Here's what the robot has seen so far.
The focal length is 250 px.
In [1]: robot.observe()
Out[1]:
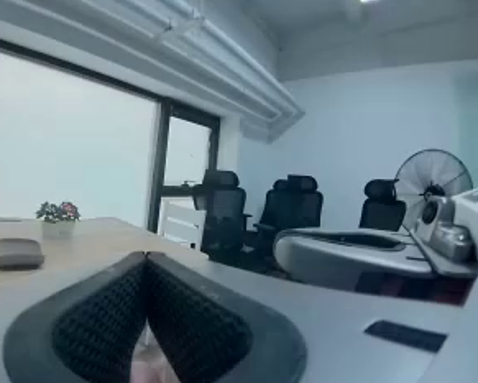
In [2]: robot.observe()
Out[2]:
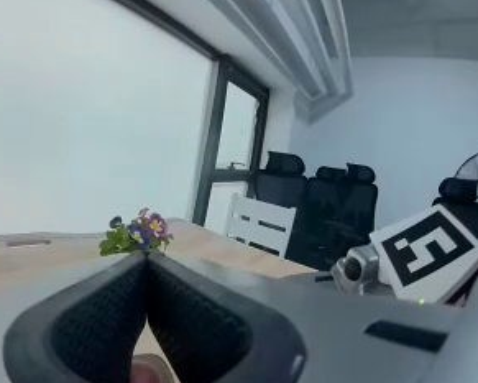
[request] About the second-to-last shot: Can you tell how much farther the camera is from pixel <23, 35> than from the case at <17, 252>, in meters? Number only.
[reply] 0.25
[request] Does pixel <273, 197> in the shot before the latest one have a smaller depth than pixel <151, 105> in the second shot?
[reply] Nope.
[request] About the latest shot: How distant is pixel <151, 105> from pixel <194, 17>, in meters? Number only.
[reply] 0.55
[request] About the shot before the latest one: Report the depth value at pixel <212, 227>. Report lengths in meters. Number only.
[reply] 2.27
